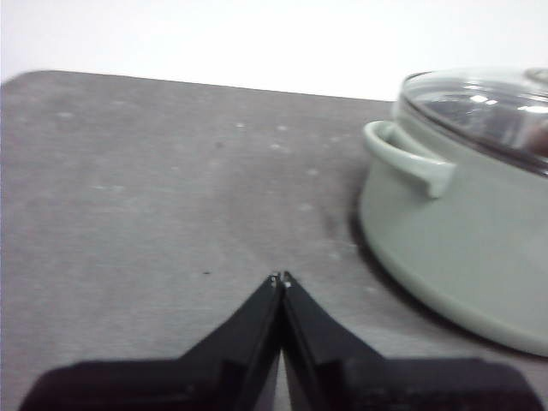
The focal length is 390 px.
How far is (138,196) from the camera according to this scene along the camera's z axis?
1.264ft

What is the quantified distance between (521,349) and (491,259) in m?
0.077

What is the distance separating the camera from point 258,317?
0.097 m

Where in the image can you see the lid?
(485,106)

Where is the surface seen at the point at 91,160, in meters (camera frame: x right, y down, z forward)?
(-0.210, -0.051, 0.434)

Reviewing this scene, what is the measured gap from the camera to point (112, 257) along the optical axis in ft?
1.010

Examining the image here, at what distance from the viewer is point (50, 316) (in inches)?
10.02

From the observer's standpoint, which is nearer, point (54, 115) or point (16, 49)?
point (54, 115)

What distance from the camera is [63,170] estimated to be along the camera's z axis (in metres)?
0.409

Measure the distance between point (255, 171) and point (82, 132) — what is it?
228mm

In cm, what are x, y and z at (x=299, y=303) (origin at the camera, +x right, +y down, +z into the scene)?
(0.5, 2.6, 10.5)

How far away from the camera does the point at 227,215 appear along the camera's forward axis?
0.378 metres

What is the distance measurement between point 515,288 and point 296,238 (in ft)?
0.589

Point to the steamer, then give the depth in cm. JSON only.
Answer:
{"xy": [463, 214], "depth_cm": 24.1}

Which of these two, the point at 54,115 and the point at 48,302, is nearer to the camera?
the point at 48,302

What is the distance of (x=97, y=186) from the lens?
1.287 ft

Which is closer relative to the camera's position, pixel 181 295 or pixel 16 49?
pixel 181 295

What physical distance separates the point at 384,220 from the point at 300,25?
0.534 metres

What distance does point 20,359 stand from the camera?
0.746 feet
